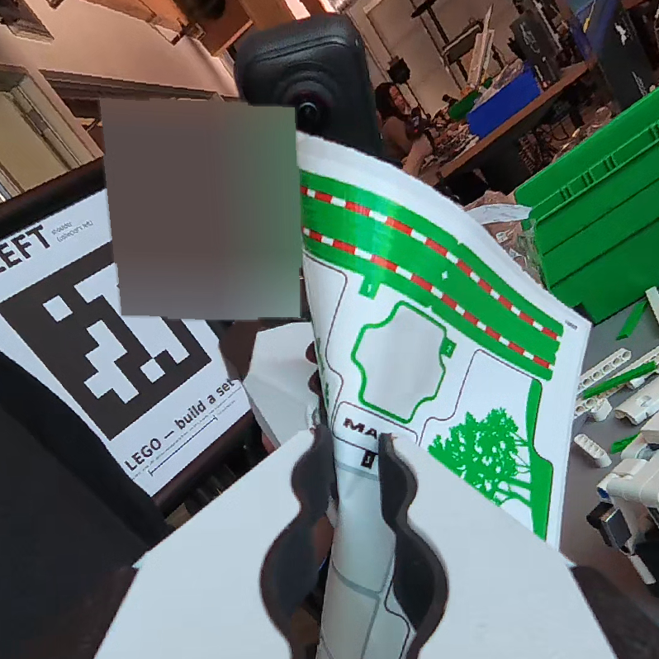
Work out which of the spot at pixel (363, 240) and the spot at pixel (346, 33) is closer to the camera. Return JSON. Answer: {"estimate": "spot at pixel (363, 240)"}
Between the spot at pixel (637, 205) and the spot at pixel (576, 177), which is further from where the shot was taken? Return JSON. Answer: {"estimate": "spot at pixel (576, 177)"}
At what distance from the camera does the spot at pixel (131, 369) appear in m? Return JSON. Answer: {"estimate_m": 0.686}
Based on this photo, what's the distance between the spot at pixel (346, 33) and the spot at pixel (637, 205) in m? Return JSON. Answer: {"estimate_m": 0.356}
